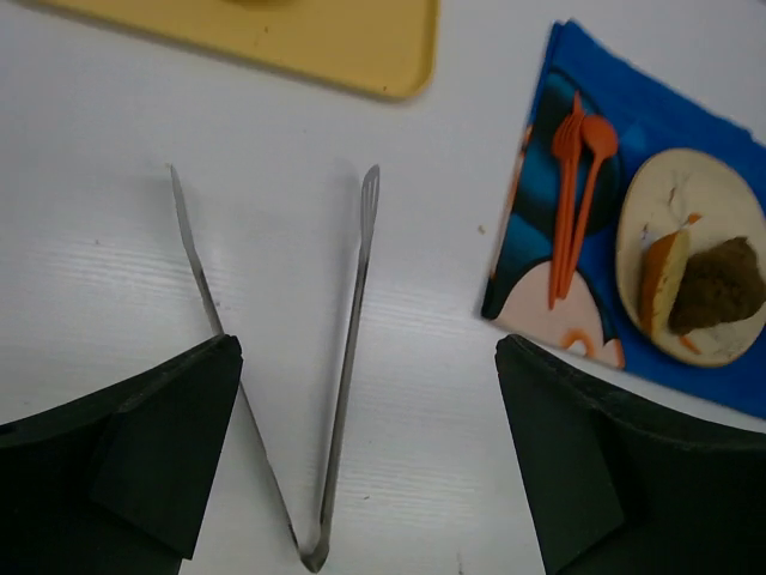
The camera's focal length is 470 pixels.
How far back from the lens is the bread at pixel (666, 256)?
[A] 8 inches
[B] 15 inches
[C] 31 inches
[B] 15 inches

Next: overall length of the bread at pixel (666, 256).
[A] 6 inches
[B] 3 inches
[B] 3 inches

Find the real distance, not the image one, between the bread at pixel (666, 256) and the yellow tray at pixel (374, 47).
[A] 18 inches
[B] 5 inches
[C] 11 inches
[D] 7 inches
[C] 11 inches

